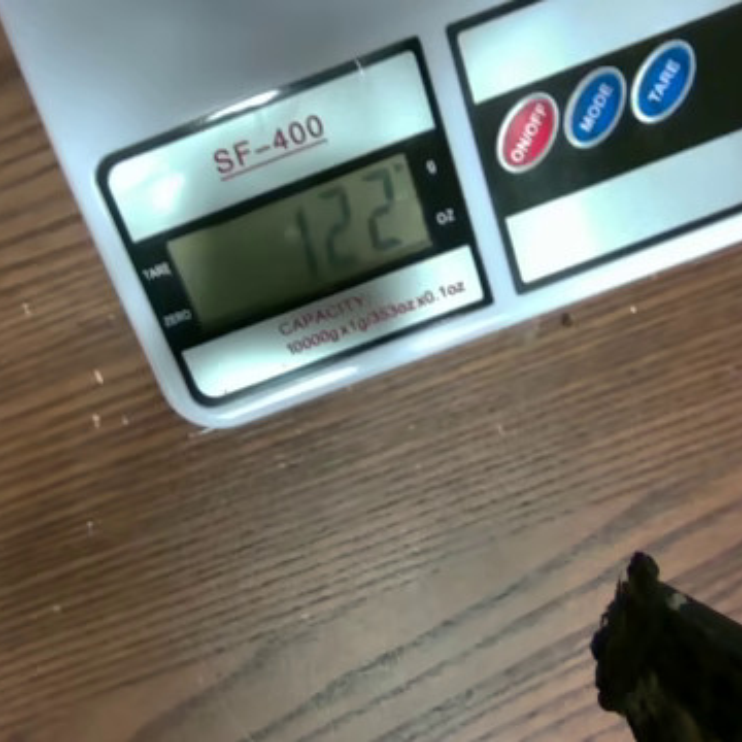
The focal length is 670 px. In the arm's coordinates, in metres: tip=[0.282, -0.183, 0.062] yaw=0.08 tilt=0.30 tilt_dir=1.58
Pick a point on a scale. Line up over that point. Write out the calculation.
Scale: pixel (180, 50)
Going straight down, the gripper lands at: (294, 466)
Error right in the image ≈ -0.023 m
Error up in the image ≈ 0.089 m
Image right, in the arm's axes = (cos(yaw), sin(yaw)) = (cos(0.08), sin(0.08)) = (0.997, 0.080)
Image up, in the arm's axes = (-sin(yaw), cos(yaw)) = (-0.080, 0.997)
Move = error right × image right + error up × image up = -0.023 × (0.997, 0.080) + 0.089 × (-0.080, 0.997) = (-0.030, 0.087) m
New position = tip + move = (0.282, -0.183) + (-0.030, 0.087) = (0.252, -0.096) m
Distance to move = √((-0.030)² + 0.087²) = 0.092 m
Lined up to begin with (within 0.02 m)? 0.092 ≥ 0.02, so no
